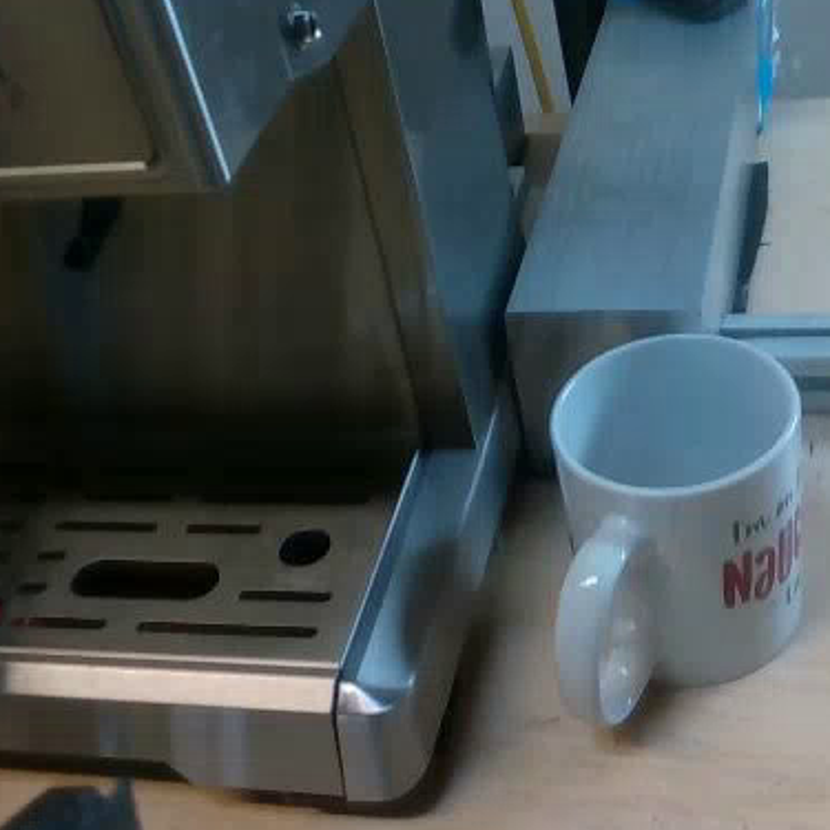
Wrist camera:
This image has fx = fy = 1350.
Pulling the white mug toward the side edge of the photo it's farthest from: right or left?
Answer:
Left
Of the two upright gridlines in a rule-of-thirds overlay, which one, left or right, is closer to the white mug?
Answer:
Right
